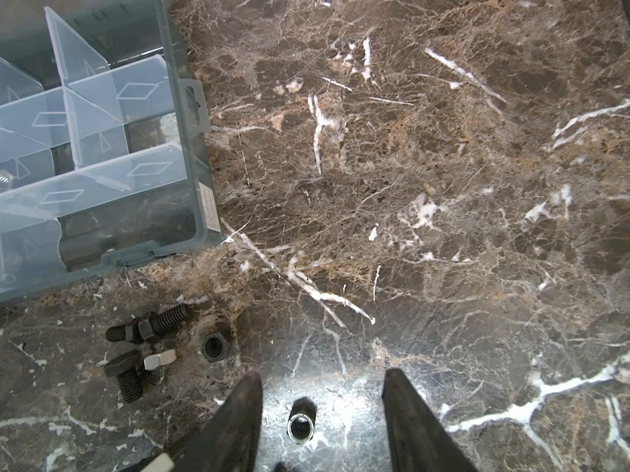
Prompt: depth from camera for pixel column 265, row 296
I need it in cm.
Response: 22.8 cm

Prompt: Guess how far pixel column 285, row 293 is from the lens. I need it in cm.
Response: 22.7 cm

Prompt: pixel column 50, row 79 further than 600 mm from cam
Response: No

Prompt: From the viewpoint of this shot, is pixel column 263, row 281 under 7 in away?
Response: No

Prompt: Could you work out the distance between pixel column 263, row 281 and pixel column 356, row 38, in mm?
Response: 225 mm

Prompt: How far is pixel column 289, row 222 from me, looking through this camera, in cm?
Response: 23.3 cm

